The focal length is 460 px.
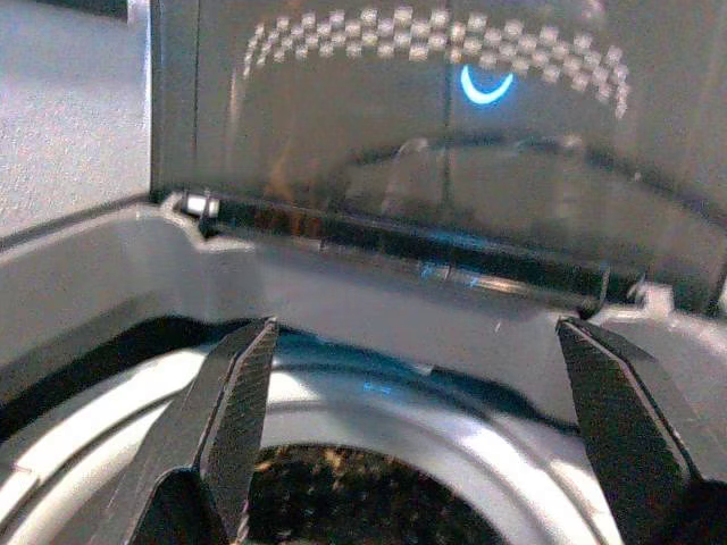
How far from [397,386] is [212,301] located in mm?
163

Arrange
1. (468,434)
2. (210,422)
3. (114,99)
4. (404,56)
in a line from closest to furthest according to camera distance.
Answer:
(210,422) < (404,56) < (468,434) < (114,99)

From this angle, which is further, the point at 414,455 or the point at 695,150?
the point at 414,455

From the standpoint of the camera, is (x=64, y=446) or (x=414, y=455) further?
(x=414, y=455)

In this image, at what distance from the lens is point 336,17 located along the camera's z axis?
1.024 ft

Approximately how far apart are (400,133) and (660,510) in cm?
28.3

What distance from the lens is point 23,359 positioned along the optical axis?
0.949 ft

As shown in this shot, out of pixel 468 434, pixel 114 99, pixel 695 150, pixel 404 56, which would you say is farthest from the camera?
pixel 114 99

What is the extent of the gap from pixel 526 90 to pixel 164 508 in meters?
0.30

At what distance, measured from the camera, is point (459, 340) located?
0.987ft

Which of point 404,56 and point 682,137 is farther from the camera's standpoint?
point 404,56

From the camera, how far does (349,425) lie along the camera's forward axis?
0.40m

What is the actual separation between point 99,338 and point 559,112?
13.85 inches

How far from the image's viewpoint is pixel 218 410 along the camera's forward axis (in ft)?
0.25

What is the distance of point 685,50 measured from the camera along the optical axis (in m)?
0.26

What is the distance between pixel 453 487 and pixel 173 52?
0.41 metres

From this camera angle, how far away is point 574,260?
30.1 centimetres

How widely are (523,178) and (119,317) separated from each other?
306 mm

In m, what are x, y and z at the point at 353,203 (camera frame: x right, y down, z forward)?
(-0.008, -0.048, 0.348)

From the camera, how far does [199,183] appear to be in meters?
0.37

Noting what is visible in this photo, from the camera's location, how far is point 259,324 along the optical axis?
10.4 cm

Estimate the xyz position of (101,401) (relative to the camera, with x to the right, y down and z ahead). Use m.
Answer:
(-0.193, 0.099, 0.337)

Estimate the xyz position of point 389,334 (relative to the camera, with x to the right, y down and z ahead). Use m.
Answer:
(0.018, 0.047, 0.321)
